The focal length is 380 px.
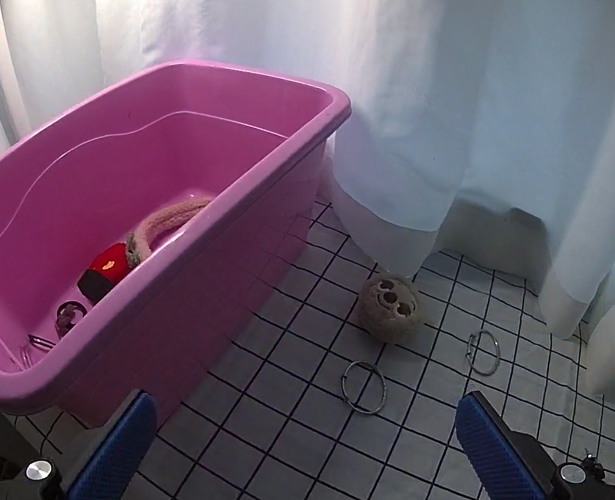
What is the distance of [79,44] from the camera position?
44.6cm

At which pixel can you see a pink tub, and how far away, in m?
(210, 319), 0.280 m

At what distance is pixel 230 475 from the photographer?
0.860 feet

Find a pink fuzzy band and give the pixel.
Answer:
(173, 221)

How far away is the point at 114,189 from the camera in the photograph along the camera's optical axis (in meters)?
0.40

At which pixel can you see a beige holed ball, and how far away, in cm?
[391,308], 34.1 cm

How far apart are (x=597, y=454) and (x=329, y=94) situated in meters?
0.46

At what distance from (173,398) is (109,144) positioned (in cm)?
27.9

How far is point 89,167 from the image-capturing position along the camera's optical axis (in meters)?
0.35

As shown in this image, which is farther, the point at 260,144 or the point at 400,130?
the point at 260,144

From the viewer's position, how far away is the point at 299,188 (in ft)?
1.08

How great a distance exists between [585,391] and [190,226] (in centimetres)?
43.7

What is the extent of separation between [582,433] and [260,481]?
33.8 centimetres

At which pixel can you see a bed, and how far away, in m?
(307,496), 0.255 m

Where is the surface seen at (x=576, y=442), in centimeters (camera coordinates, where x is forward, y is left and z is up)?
(27.9, -28.5, -19.3)

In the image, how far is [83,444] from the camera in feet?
0.23

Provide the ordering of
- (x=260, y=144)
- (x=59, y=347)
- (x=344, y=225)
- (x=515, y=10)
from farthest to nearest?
(x=344, y=225), (x=260, y=144), (x=515, y=10), (x=59, y=347)

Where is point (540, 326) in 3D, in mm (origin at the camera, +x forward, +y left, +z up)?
(382, -280, -86)

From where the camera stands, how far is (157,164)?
44.0 cm

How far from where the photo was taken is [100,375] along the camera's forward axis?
6.83 inches

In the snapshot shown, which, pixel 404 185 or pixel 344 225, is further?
pixel 344 225
